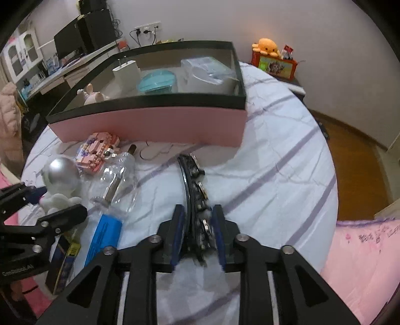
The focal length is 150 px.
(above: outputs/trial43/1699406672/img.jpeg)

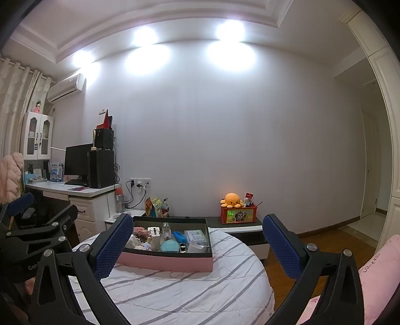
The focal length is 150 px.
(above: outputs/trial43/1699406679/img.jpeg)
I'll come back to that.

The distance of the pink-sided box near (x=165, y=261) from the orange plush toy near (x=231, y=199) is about one hundred ten centimetres.
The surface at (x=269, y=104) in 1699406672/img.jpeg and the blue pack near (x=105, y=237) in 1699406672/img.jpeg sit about twenty-five centimetres from each other.
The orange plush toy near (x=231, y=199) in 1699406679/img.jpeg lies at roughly one hundred thirty-five centimetres from the camera.
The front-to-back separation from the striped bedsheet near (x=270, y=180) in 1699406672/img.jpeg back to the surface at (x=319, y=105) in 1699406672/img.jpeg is ninety-seven centimetres.
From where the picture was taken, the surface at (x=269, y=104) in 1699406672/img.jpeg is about nineteen centimetres away.
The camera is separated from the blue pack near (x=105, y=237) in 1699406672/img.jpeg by ten centimetres.
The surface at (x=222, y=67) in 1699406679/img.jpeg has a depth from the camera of one hundred forty-eight centimetres.
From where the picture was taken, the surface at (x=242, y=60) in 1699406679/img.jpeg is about one hundred forty-seven centimetres away.
